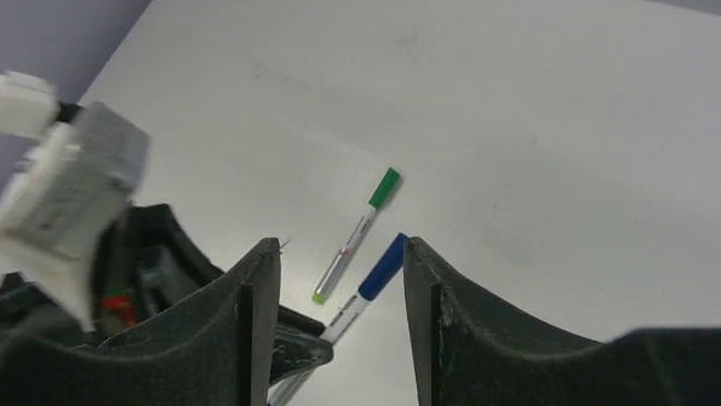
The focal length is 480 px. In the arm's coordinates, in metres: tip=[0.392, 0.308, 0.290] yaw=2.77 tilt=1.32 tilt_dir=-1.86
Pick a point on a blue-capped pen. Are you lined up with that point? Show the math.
Blue-capped pen: pixel (355, 307)
Spot straight below the gripper: (442, 344)
Offset right in the image ≈ -0.027 m
Offset up in the image ≈ 0.003 m
Image right, in the arm's axes = (cos(yaw), sin(yaw)) = (cos(2.77), sin(2.77)) = (-0.932, 0.363)
Image up, in the arm's axes = (-sin(yaw), cos(yaw)) = (-0.363, -0.932)
Move = offset right × image right + offset up × image up = -0.027 × (-0.932, 0.363) + 0.003 × (-0.363, -0.932) = (0.024, -0.013) m
New position = tip + move = (0.392, 0.308) + (0.024, -0.013) = (0.416, 0.295) m
Length of the move = √(0.024² + (-0.013)²) = 0.027 m
Lined up (within 0.02 m)? 0.027 ≥ 0.02, so no
